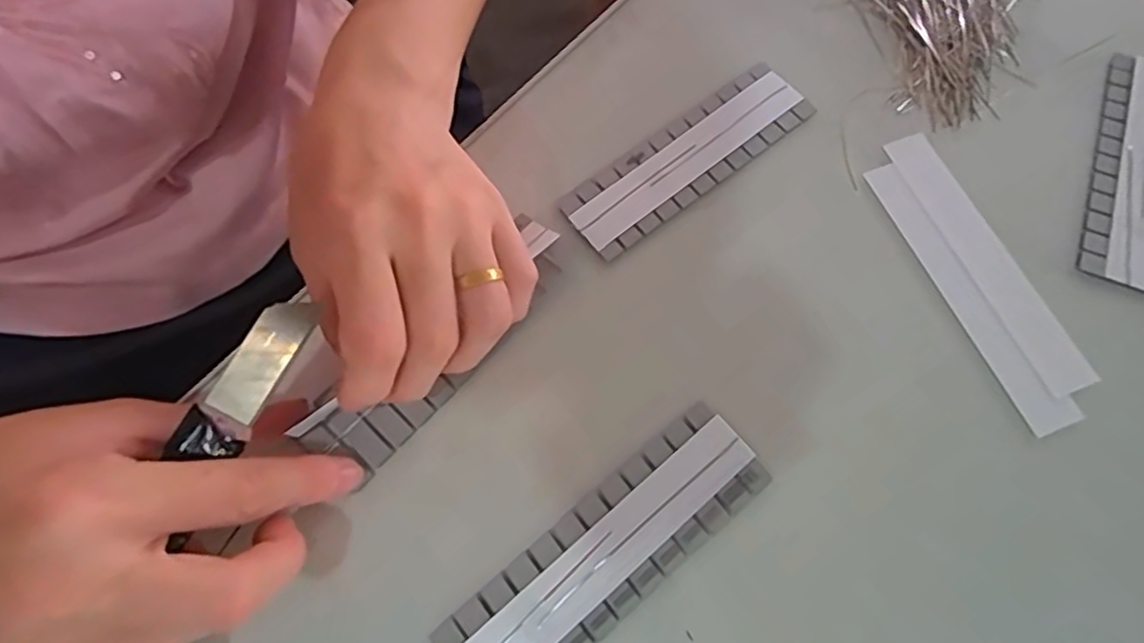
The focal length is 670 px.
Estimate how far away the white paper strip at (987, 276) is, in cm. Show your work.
Edge pixels: (898, 139), (1078, 390)
True size ≈ 12.8 cm
Size in the image = √((1078 − 898)² + (390 − 139)²) = 309 px
Depth = focal length × true size / size in the image = 670 × 12.8 / 309 = 27.8 cm
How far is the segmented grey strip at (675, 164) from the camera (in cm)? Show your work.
Edge pixels: (580, 235), (790, 85)
True size ≈ 11.6 cm
Size in the image = √((790 − 580)² + (235 − 85)²) = 258 px
Depth = focal length × true size / size in the image = 670 × 11.6 / 258 = 30.1 cm
